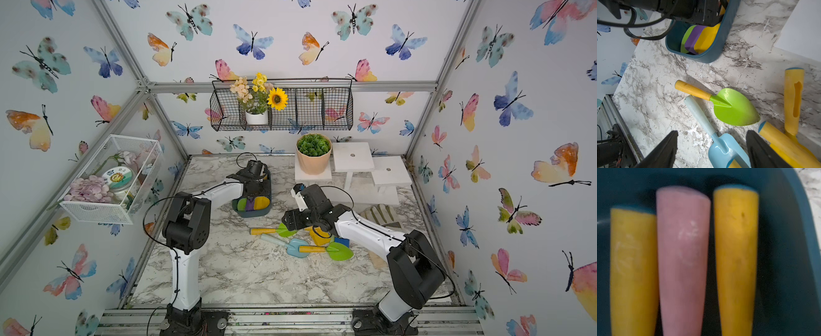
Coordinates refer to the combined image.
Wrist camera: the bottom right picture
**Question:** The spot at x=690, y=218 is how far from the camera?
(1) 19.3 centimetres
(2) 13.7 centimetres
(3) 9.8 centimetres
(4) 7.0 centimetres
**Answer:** 3

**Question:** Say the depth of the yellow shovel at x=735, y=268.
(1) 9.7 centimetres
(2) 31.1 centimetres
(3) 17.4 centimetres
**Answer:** 1

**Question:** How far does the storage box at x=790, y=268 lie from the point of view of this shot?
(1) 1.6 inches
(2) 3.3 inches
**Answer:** 2

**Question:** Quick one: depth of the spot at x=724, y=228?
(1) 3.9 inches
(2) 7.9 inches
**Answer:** 1

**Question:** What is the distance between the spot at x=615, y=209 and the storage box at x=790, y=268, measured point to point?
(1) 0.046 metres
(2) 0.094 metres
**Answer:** 2

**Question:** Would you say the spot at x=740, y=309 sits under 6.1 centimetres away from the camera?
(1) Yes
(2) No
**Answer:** 2

